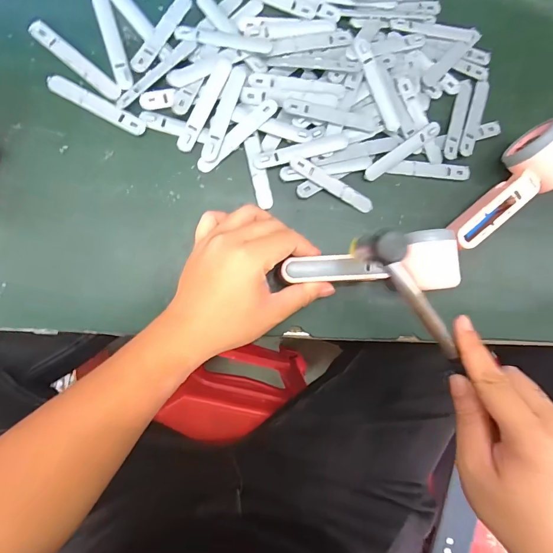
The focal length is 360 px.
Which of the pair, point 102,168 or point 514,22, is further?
point 514,22

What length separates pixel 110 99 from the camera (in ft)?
1.12

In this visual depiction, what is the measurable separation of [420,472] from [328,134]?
0.41 meters

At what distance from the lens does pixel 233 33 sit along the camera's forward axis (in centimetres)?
35.7

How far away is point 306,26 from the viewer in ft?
1.21

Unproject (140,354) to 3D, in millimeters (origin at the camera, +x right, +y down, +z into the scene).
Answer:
(-107, 61, 284)

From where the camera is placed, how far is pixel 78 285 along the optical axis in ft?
1.09

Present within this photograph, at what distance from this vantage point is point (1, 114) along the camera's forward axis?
0.33m

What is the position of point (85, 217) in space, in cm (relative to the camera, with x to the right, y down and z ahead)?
(-17.7, -5.5, 33.6)

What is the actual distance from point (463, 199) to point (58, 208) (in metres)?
0.41

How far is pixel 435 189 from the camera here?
1.265 feet

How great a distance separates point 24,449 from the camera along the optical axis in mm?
258

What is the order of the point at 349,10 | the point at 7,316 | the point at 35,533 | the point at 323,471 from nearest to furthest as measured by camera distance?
the point at 35,533 < the point at 7,316 < the point at 349,10 < the point at 323,471

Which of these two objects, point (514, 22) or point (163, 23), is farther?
point (514, 22)

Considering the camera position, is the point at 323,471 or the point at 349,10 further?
the point at 323,471

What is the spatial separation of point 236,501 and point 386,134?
0.41m

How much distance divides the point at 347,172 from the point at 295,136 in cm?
6.2

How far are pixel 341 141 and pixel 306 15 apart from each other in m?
0.14

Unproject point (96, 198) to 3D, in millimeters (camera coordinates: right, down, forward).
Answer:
(-168, -73, 337)

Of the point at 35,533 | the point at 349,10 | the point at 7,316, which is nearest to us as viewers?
the point at 35,533

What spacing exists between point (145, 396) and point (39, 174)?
225 millimetres

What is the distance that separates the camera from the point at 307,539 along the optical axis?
351 millimetres

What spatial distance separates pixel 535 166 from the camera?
361 mm
